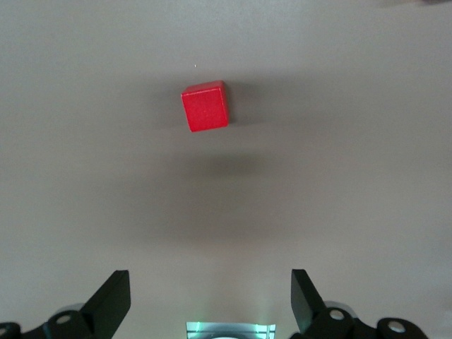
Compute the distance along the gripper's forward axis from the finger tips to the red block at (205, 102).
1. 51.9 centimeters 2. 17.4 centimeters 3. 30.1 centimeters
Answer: 2
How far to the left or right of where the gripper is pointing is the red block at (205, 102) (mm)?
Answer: left 17 millimeters
